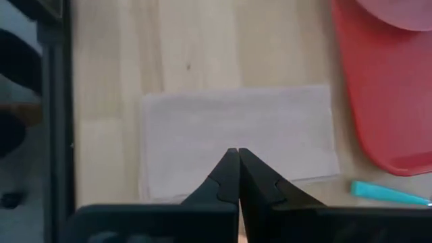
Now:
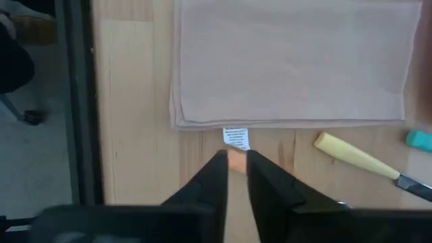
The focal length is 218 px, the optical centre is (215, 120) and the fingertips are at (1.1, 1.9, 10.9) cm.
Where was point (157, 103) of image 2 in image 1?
[128, 184]
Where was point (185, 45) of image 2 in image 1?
[149, 134]
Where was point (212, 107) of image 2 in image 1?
[175, 182]
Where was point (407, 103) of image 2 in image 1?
[342, 159]
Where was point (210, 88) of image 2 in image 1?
[172, 166]
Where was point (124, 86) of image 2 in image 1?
[99, 172]
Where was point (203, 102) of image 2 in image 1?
[166, 178]
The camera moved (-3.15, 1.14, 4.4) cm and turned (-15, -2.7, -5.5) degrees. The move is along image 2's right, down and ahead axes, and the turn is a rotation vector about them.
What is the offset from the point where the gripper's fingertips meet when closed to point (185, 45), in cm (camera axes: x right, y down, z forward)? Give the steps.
In image 1: (149, 134)
Lens distortion: small
With the camera's turn undone = (149, 134) rotated by (15, 2.7, 5.5) degrees = (161, 71)
Parallax in y = 71 − 45 = 26 px
Pixels from centre = 71 − 120 = -49 px
Depth = (focal length × move down − pixels from centre × move ahead) / parallax = (218 × 1.14 − (-49) × 4.4) / 26 = (248.52 − (-215.6)) / 26 = 464.12 / 26 = 17.9 cm
Right of the camera = (x − centre x) × depth / focal length = (185 − 215) × 17.9 / 218 = -2.5 cm
Down from the camera = (y − centre y) × depth / focal length = (45 − 120) × 17.9 / 218 = -6.2 cm
Offset = (right, down, depth) − fingertips = (-2.5, -6.2, 17.9) − (1.1, 1.9, 10.9) = (-3.6, -8.1, 7.0) cm
Between the fingers? no
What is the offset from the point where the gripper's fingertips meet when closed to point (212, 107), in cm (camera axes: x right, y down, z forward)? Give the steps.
In image 1: (175, 182)
Lens distortion: small
With the camera's turn undone = (175, 182) rotated by (15, 2.7, 5.5) degrees = (184, 120)
Parallax in x = 184 − 212 = -28 px
Pixels from centre = 184 − 215 = -31 px
Depth = (focal length × move right − pixels from centre × move ahead) / parallax = (218 × (-3.15) − (-31) × 4.4) / (-28) = (-686.7 − (-136.4)) / (-28) = -550.3 / (-28) = 19.7 cm
Right of the camera = (x − centre x) × depth / focal length = (212 − 215) × 19.7 / 218 = -0.3 cm
Down from the camera = (y − centre y) × depth / focal length = (107 − 120) × 19.7 / 218 = -1.2 cm
Offset = (right, down, depth) − fingertips = (-0.3, -1.2, 19.7) − (1.1, 1.9, 10.9) = (-1.4, -3.1, 8.8) cm
Between the fingers? no
